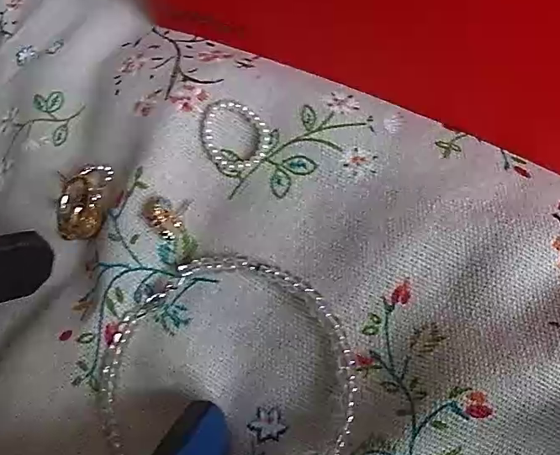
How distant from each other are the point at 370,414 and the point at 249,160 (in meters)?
0.074

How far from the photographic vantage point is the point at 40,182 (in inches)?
5.96

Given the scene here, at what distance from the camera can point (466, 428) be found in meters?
0.096

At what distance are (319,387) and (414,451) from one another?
25mm

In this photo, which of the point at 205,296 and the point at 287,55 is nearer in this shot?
the point at 205,296

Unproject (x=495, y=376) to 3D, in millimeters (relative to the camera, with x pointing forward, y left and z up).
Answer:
(100, -45, -32)

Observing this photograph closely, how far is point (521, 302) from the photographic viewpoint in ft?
0.352

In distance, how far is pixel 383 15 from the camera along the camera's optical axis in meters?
0.119

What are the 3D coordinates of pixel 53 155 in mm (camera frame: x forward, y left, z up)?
(155, 74, 24)

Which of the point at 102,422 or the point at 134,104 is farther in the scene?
the point at 134,104

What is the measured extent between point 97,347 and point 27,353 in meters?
0.022

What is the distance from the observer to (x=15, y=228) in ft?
0.475

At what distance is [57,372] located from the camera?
11.8 cm

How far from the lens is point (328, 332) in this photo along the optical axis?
0.116 m

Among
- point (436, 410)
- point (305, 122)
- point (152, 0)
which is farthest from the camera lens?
point (152, 0)

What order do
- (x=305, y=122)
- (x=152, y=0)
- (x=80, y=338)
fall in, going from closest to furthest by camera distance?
(x=80, y=338) < (x=305, y=122) < (x=152, y=0)

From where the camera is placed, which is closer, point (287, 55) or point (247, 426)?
point (247, 426)

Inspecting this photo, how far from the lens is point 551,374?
0.097 metres

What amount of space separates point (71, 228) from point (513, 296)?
119 mm

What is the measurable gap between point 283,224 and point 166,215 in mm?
33

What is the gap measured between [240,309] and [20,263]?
0.191ft

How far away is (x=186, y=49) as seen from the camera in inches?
6.54

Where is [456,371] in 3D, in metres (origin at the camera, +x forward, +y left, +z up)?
(0.103, -0.037, -0.031)
